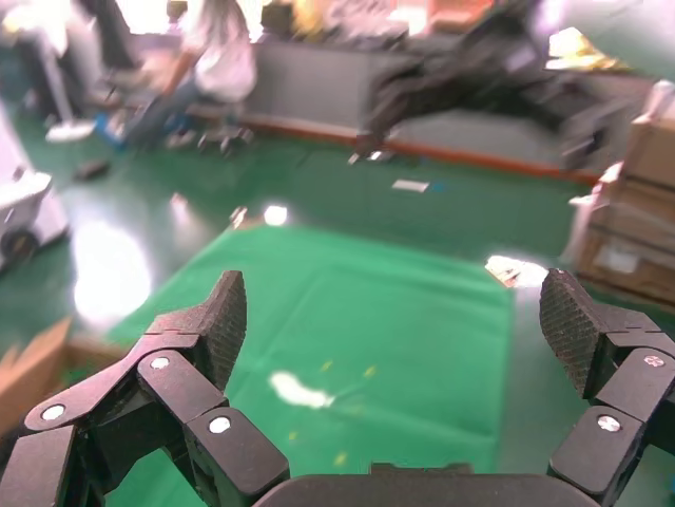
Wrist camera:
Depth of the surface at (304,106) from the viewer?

202.2 cm

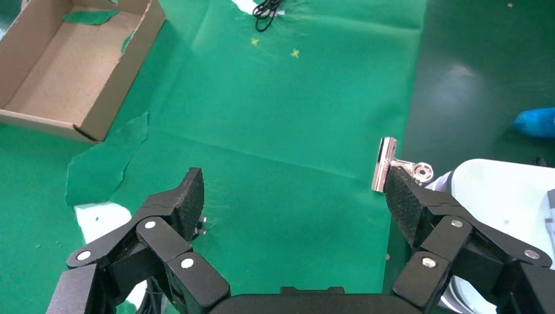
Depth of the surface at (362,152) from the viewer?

37.7 cm

